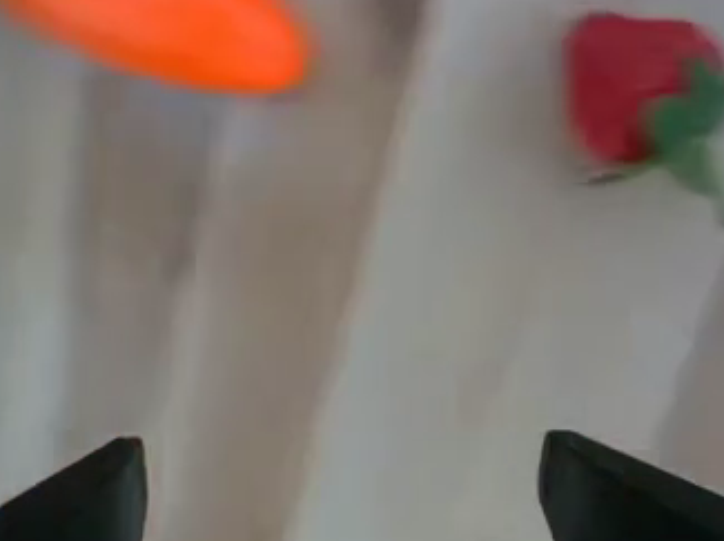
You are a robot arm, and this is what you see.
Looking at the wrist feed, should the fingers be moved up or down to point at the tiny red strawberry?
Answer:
up
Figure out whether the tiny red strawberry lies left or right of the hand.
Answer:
right
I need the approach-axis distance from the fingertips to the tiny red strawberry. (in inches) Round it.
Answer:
~2in
